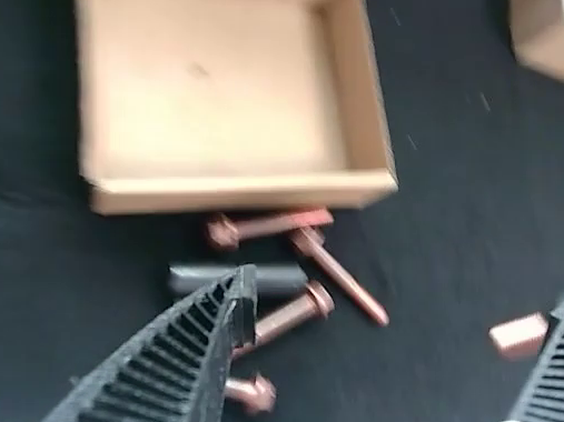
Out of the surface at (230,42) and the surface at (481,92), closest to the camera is the surface at (230,42).
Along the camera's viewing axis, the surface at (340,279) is 30.3 centimeters out.
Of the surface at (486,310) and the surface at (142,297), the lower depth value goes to the surface at (142,297).
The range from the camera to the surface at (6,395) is 23.0 centimeters.
